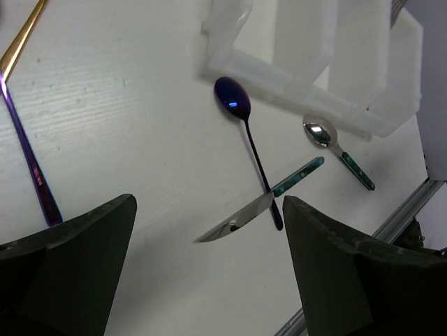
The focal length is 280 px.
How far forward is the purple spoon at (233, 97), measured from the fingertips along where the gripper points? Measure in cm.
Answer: 18.2 centimetres ahead.
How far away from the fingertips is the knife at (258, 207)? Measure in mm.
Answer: That's about 203 millimetres.
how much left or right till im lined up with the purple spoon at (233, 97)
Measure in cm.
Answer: It's 2.2 centimetres to the right.
